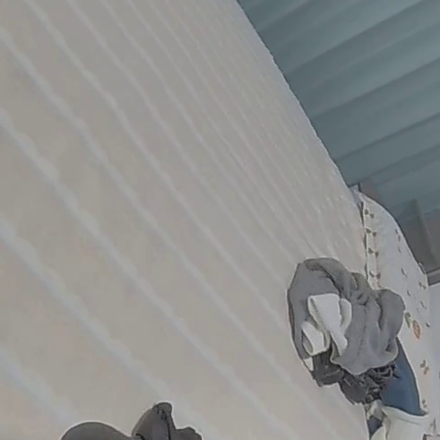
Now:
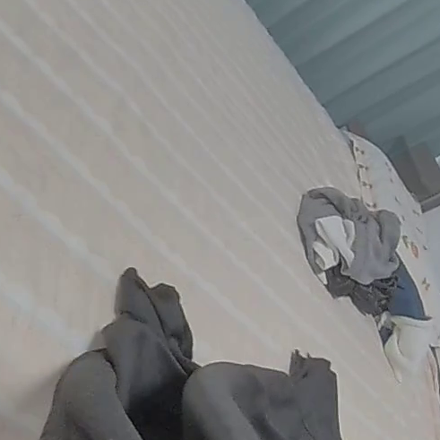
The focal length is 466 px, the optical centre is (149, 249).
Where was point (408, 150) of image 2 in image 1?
[419, 217]
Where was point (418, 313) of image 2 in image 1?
[413, 404]
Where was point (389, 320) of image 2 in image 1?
[379, 410]
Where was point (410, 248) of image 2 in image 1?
[412, 327]
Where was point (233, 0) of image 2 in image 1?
[252, 40]
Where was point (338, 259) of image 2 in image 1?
[328, 344]
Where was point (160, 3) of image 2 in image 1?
[162, 31]
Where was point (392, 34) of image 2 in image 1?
[416, 94]
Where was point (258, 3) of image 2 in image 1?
[281, 46]
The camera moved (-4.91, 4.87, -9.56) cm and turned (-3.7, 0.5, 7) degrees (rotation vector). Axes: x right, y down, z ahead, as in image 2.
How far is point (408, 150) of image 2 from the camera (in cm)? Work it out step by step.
In image 1: (419, 217)
Lens distortion: too large to triangulate
Depth ~ 186.9 cm
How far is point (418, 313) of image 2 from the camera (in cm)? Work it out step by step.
In image 1: (413, 404)
Lens distortion: too large to triangulate
Depth ~ 91.3 cm
